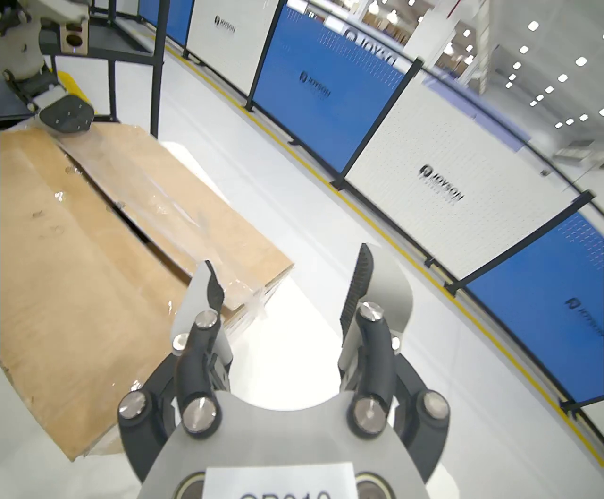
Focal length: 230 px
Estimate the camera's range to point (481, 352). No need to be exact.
156 cm
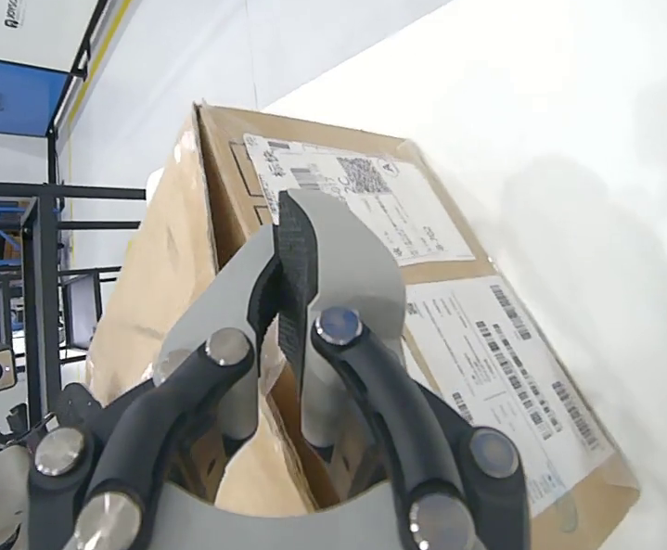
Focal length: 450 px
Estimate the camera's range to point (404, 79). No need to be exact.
31 cm
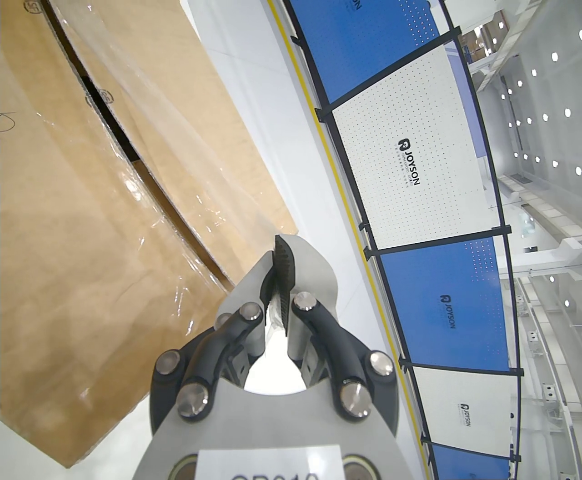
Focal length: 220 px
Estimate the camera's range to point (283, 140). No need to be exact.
155 cm
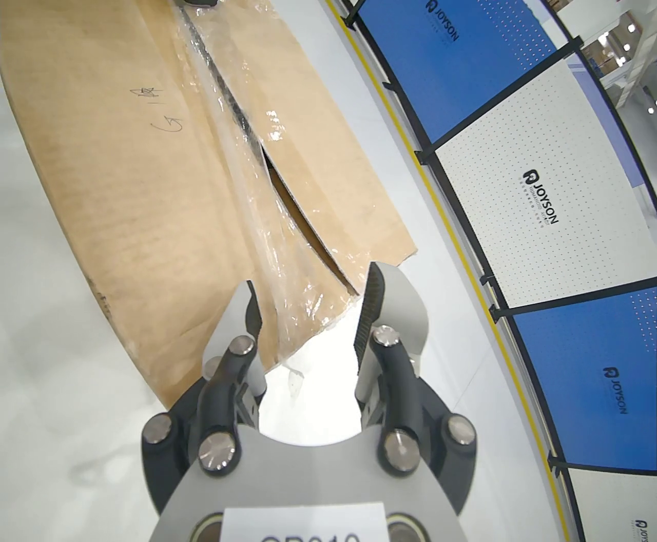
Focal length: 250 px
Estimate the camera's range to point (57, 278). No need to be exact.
22 cm
